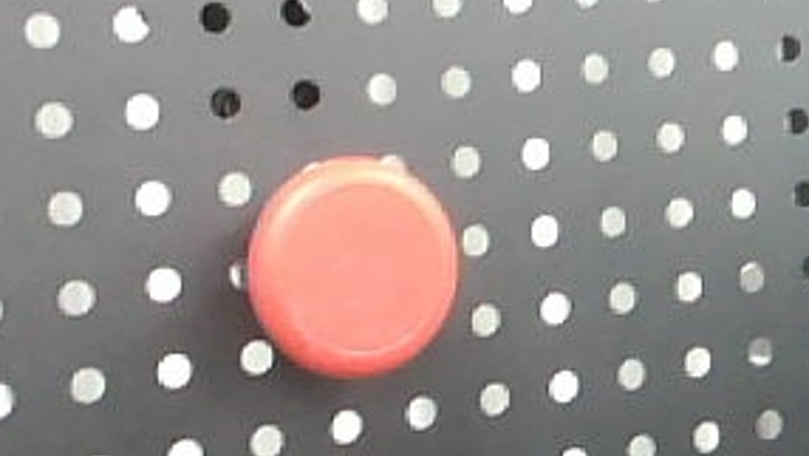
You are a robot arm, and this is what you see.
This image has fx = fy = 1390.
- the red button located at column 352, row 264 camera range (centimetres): 24.4
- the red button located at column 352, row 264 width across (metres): 0.038
